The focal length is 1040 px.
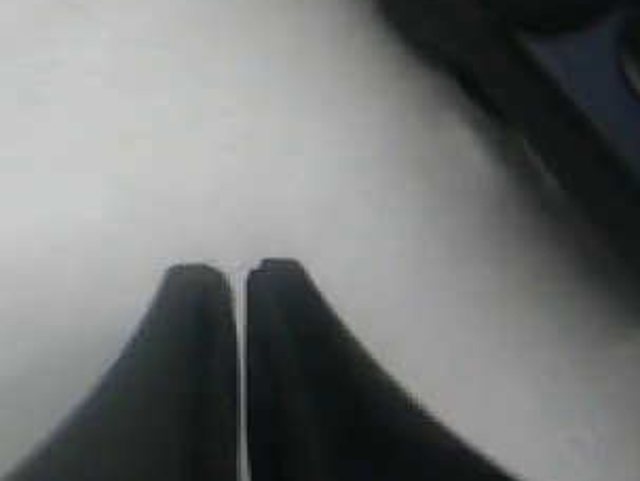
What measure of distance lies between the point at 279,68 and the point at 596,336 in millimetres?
82

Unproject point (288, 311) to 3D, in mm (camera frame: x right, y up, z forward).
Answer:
(-3, -7, 101)

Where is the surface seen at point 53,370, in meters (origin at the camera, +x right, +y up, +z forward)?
(-0.048, -0.023, 0.190)

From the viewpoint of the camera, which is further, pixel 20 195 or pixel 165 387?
pixel 20 195

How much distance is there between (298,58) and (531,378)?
0.254 ft

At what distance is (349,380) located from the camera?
89 millimetres

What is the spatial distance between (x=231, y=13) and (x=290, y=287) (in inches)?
4.43

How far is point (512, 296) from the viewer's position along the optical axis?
0.700ft

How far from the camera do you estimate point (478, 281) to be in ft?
0.696

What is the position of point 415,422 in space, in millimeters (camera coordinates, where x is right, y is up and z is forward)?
(7, -14, 83)

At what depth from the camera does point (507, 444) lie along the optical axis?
8.24 inches

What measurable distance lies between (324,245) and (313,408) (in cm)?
12.2

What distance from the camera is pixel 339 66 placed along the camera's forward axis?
0.211 m

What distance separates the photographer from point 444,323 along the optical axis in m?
0.209

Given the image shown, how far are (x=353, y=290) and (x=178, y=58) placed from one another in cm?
5.7

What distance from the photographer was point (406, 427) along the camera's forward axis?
82 mm

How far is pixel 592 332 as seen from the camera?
217 mm

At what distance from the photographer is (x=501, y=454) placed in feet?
0.684

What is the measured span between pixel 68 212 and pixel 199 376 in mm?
113

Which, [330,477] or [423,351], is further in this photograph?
[423,351]

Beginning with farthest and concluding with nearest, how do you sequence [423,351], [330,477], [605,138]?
1. [423,351]
2. [605,138]
3. [330,477]

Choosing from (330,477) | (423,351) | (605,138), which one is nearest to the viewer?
(330,477)
